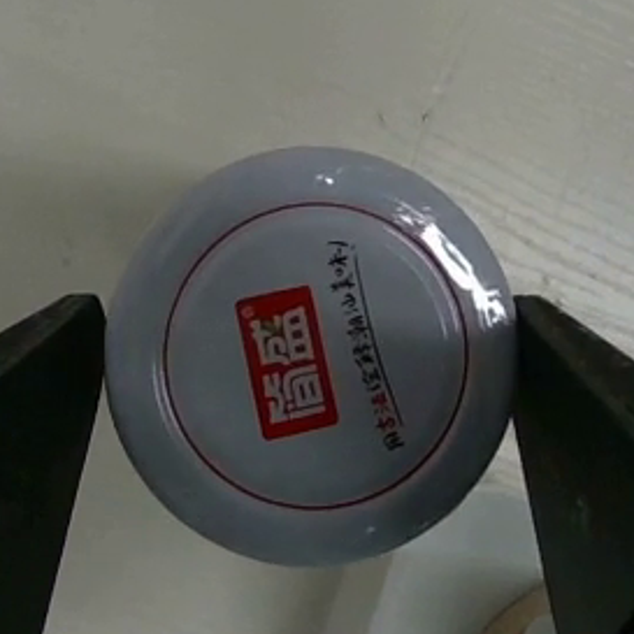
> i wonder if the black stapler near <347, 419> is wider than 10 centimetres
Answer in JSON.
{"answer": null}
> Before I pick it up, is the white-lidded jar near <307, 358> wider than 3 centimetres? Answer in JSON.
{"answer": true}
